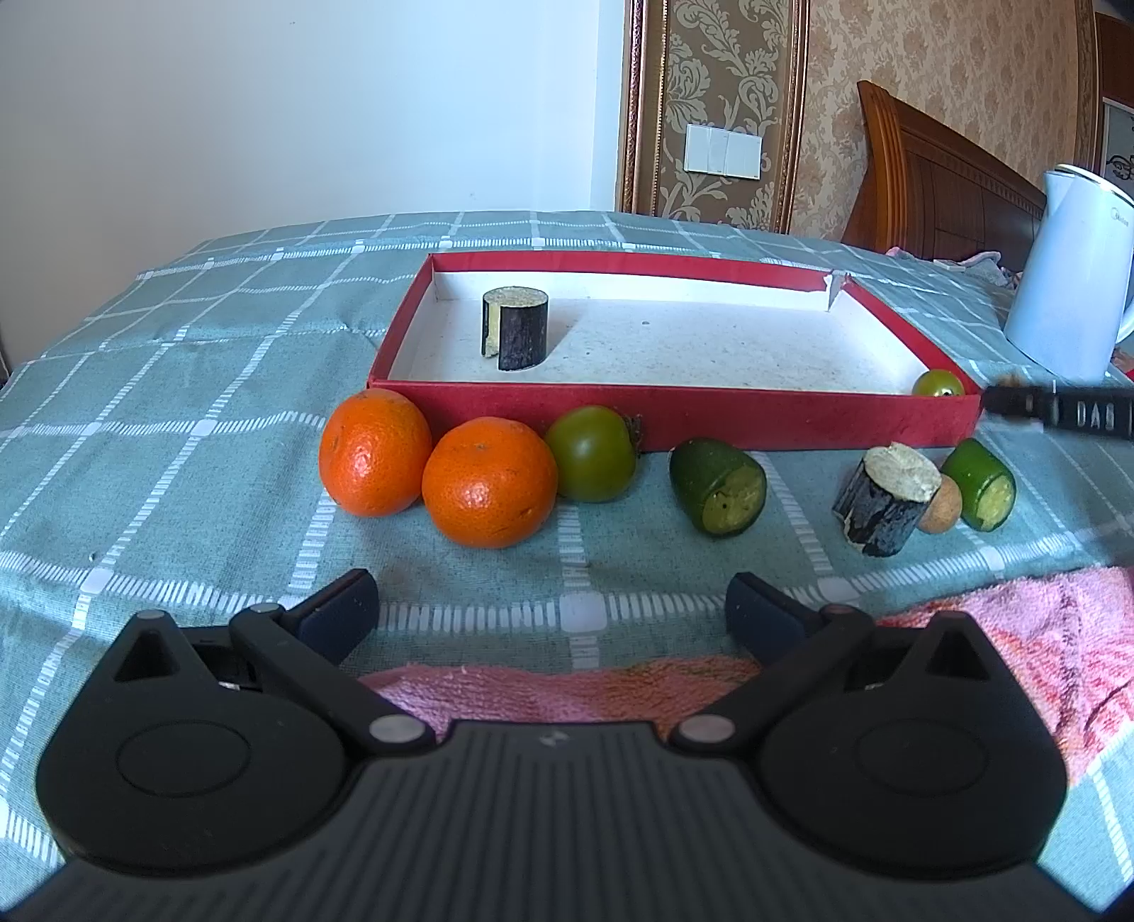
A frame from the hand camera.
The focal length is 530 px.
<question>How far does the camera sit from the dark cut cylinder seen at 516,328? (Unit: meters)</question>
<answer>0.259 m</answer>
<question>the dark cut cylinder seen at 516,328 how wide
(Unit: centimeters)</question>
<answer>3.4 cm</answer>
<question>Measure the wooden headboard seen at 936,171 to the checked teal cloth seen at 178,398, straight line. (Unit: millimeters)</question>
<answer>1531 mm</answer>
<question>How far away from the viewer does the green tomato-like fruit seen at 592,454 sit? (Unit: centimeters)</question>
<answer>17.8 cm</answer>
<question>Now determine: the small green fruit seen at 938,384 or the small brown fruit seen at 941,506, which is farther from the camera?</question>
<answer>The small green fruit</answer>
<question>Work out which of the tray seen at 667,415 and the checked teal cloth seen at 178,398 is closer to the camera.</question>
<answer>The tray</answer>
